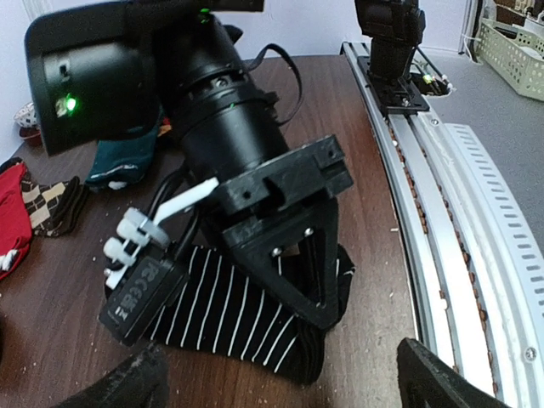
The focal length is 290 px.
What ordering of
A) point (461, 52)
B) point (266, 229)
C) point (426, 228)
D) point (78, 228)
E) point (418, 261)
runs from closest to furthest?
1. point (266, 229)
2. point (418, 261)
3. point (426, 228)
4. point (78, 228)
5. point (461, 52)

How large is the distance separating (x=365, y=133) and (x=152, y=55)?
0.821ft

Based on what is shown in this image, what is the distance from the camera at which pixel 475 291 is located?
179 mm

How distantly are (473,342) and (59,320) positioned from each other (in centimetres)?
33.0

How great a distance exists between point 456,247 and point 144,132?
0.238 metres

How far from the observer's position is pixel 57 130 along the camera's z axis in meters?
0.095

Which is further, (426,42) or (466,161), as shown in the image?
(426,42)

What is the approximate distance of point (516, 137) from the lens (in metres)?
0.285

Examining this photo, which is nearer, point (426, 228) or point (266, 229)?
point (266, 229)

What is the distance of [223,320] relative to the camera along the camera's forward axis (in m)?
0.184

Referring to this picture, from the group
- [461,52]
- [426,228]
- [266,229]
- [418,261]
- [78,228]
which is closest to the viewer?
[266,229]

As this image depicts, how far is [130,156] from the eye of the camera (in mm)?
297

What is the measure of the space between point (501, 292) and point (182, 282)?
0.221 metres

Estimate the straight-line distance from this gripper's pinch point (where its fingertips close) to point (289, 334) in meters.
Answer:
0.082

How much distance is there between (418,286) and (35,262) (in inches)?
14.77

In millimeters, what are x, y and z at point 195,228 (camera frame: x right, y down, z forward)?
(-44, 8, 145)

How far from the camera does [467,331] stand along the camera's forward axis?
0.517 feet

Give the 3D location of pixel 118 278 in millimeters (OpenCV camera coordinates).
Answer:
(-74, 30, 115)

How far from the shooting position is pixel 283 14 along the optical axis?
0.482 m

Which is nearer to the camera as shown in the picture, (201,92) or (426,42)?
(201,92)

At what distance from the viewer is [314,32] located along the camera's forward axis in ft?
1.688

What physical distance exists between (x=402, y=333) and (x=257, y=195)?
0.136m

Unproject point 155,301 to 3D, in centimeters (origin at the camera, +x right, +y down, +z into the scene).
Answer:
(-5.8, 4.1, 12.0)

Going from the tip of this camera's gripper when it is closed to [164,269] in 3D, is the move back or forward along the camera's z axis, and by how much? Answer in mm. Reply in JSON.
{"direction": "forward", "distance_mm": 29}

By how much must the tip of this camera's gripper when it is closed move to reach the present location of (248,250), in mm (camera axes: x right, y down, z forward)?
(-16, -35, 40)

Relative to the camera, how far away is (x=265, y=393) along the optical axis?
15.2 centimetres

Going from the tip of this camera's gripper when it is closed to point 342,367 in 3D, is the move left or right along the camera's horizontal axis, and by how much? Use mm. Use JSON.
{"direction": "right", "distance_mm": 38}
